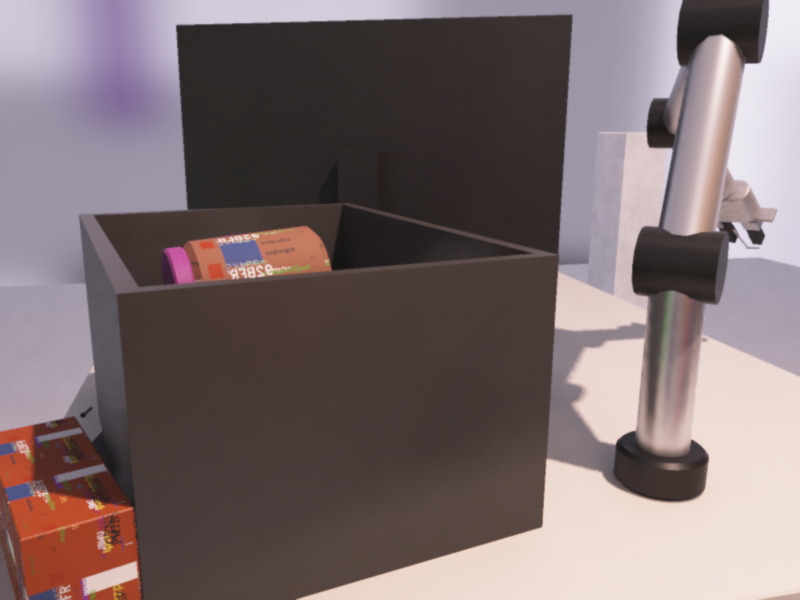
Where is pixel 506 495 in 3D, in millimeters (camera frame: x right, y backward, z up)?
(81, -541, -149)

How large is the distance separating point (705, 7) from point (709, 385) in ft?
1.543

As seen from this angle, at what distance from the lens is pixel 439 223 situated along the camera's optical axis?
968mm

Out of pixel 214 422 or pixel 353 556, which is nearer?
pixel 214 422

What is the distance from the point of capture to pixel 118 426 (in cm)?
48.2

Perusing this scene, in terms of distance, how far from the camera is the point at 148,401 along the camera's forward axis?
40.3cm

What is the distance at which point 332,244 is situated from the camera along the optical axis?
85.0 centimetres

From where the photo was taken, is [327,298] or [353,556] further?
[353,556]

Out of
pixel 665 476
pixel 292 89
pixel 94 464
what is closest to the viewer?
pixel 94 464

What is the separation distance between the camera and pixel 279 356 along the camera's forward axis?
43.3 cm

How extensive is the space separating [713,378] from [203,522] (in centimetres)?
70.7

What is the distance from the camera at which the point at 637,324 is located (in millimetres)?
1160

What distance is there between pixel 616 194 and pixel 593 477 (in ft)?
5.210

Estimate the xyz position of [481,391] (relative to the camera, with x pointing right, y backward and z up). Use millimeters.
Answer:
(58, -509, -66)

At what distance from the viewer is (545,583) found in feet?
1.625

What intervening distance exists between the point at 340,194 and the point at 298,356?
1.816ft

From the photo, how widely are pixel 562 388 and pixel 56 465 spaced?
587mm

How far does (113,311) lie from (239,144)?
2.080 ft

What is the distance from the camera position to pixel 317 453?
46.0 centimetres

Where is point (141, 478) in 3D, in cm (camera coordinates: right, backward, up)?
(-15.0, -41.1, -10.4)

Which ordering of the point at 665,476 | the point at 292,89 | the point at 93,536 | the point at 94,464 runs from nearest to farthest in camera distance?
the point at 93,536 → the point at 94,464 → the point at 665,476 → the point at 292,89

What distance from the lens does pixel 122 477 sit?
0.499 m

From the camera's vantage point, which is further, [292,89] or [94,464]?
[292,89]
